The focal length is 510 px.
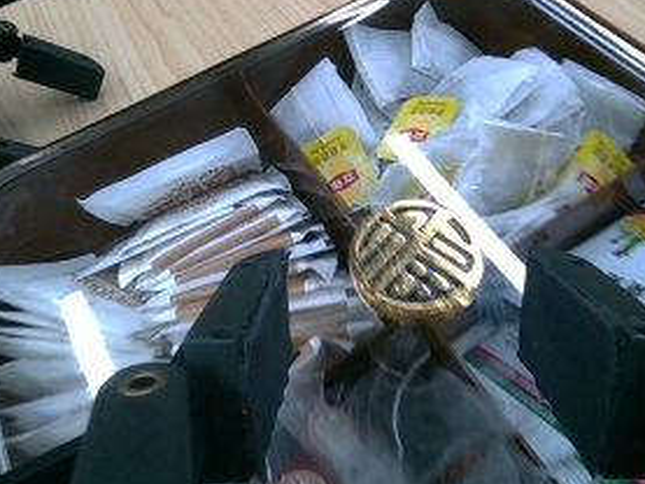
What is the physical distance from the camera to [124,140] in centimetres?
20.4

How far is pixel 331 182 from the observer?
0.20 metres

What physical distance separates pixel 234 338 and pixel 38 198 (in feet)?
0.54

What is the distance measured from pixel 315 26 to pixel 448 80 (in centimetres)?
6.0

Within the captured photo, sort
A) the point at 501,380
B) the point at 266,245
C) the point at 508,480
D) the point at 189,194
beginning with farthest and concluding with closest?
the point at 189,194
the point at 266,245
the point at 501,380
the point at 508,480

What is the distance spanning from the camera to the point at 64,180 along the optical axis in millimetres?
202

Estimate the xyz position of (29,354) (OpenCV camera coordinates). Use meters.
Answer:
(-0.090, 0.035, 0.163)

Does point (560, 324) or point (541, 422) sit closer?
point (560, 324)

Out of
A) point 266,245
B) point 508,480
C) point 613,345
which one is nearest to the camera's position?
point 613,345

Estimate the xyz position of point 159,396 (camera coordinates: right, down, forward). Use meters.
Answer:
(-0.020, 0.019, 0.065)

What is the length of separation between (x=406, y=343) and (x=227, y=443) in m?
0.08

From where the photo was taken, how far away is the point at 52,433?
0.15 m

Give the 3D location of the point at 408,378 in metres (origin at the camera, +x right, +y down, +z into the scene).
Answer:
(0.024, 0.037, 0.137)

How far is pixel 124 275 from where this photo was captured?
0.619 feet

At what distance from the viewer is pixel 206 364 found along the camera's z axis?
2.84 inches

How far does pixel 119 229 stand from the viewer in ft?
0.72

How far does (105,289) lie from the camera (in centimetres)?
18.8

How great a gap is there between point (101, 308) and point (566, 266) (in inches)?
5.99

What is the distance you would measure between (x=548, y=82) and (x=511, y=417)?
12.7cm

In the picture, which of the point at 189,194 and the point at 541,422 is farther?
the point at 189,194

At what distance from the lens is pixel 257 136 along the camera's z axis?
0.22 metres

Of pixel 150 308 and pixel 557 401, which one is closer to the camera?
pixel 557 401

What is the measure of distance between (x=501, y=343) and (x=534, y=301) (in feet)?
0.26
